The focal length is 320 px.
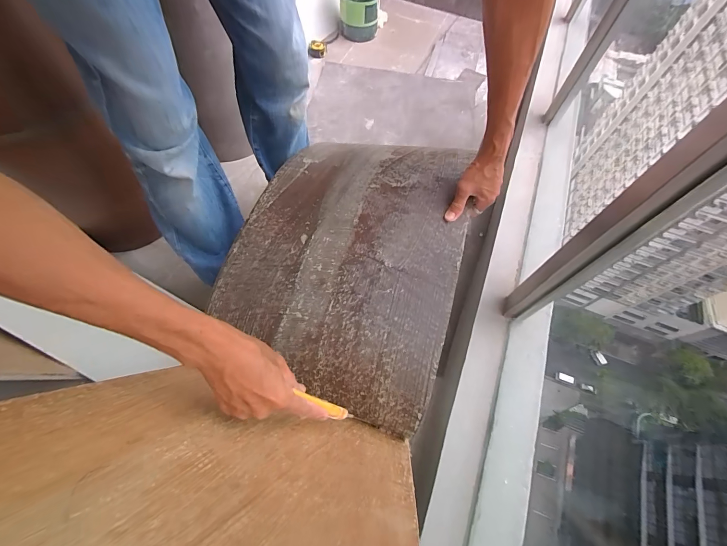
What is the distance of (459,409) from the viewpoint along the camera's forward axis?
574mm

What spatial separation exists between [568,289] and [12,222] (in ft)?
2.234

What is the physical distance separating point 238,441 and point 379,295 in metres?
0.259

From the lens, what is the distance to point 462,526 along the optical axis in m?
0.498

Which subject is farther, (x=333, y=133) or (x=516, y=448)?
(x=333, y=133)

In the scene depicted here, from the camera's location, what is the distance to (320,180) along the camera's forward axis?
0.569 m

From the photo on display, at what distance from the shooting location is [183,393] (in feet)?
1.236

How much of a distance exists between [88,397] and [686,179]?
629 millimetres

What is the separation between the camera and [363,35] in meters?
1.345

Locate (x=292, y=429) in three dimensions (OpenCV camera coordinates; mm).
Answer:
(-88, 194, 392)

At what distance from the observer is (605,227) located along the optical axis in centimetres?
45.1

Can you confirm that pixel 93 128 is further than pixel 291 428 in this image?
Yes

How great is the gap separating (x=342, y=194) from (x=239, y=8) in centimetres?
28.3

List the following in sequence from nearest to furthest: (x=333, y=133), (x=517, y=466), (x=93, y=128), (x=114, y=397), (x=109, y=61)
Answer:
(x=114, y=397), (x=109, y=61), (x=517, y=466), (x=93, y=128), (x=333, y=133)

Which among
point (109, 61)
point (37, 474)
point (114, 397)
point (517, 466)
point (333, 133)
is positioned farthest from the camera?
point (333, 133)

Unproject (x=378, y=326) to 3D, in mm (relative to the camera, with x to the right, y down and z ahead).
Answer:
(22, 78, 465)

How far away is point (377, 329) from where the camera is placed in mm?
463

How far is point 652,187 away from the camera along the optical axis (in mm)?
371

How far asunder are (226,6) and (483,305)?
0.669 metres

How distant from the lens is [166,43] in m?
0.383

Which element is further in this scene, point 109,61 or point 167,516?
point 109,61

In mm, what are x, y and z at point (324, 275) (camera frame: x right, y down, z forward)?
(-61, 3, 489)

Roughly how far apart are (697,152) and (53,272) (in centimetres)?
55.9
